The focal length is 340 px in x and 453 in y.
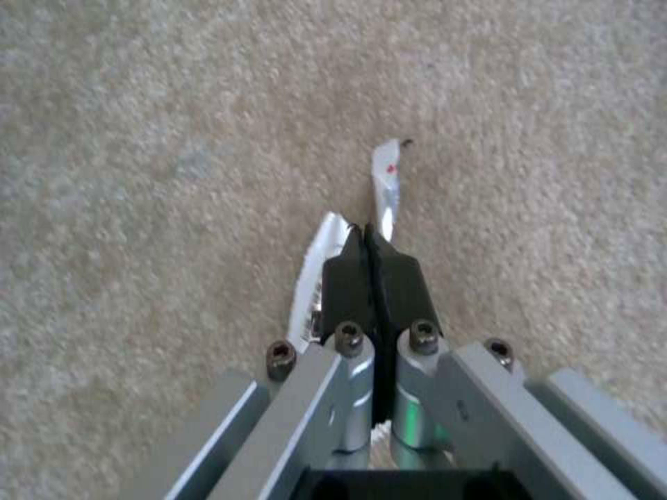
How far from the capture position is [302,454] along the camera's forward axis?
6.4cm

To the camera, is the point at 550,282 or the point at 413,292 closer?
the point at 413,292

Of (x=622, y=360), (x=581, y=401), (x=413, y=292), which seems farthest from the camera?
(x=622, y=360)

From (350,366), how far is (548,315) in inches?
5.55

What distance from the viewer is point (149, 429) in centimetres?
17.7

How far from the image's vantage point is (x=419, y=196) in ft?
0.605

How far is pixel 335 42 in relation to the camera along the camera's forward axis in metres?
0.192

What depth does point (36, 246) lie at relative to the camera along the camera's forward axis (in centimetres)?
18.6

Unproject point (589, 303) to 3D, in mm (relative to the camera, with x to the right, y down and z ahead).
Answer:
(137, 23, 178)

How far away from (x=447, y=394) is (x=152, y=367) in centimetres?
16.1

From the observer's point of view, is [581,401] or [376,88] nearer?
[581,401]

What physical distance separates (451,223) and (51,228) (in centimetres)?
22.3

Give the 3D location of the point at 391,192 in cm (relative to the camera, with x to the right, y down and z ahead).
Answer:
(3.1, -2.2, 18.1)

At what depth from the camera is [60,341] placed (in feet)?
0.595

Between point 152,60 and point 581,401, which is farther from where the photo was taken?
point 152,60

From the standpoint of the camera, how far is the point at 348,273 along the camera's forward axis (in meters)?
0.120

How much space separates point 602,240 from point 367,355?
0.165 meters

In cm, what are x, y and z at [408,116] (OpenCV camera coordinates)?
(4.2, -5.5, 18.8)

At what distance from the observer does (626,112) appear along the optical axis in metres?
0.186

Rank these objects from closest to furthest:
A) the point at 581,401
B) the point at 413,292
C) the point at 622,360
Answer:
1. the point at 581,401
2. the point at 413,292
3. the point at 622,360

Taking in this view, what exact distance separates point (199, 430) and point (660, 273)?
0.231m

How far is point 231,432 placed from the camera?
0.069 m

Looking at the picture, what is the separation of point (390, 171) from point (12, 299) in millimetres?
214
